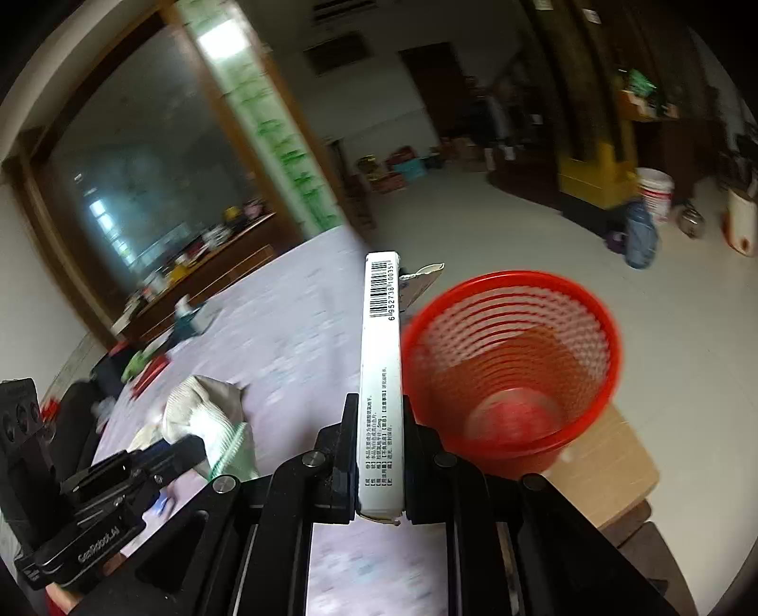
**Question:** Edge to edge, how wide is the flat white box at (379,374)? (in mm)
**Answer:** I'd say 14 mm.

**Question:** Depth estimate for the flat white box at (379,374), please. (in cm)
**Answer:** I'd estimate 10.0 cm.

